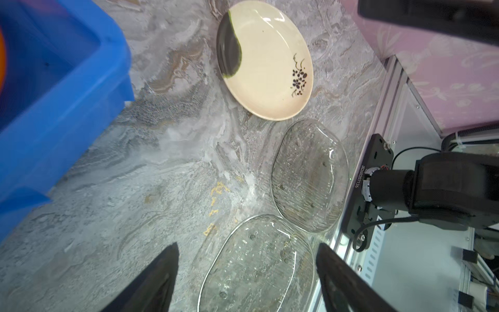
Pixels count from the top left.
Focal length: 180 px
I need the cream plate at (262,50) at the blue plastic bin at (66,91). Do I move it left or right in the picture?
left
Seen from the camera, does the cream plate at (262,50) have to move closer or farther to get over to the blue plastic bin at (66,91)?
closer
